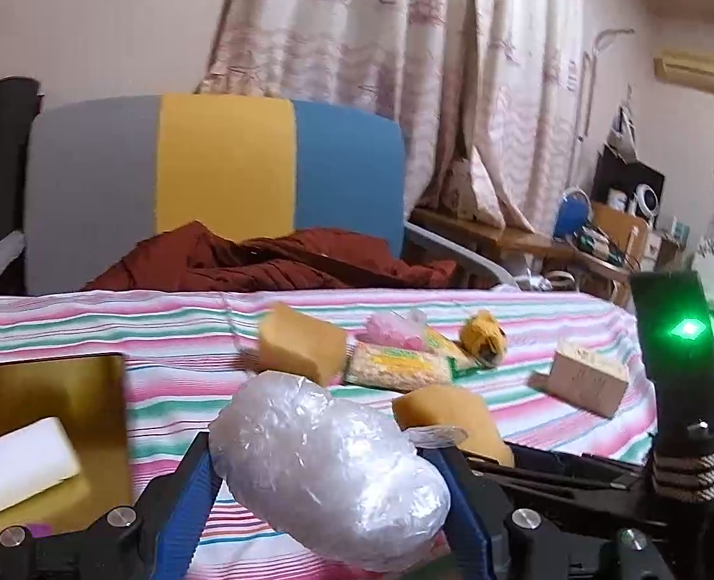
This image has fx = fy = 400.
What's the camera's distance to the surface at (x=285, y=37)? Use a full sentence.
The camera is separated from the surface at (x=285, y=37) by 108.3 centimeters.
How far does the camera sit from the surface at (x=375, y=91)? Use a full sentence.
The surface at (x=375, y=91) sits 126.3 centimeters from the camera.
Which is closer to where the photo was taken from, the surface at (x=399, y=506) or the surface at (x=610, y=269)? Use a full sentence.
Between the surface at (x=399, y=506) and the surface at (x=610, y=269), the lens is nearest to the surface at (x=399, y=506).
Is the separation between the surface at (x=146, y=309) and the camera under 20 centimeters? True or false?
False
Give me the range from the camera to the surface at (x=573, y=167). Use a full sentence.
In this image, the depth of the surface at (x=573, y=167) is roughly 189.7 centimeters.
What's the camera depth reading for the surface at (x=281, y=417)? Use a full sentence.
The picture puts the surface at (x=281, y=417) at a depth of 8.8 centimeters.
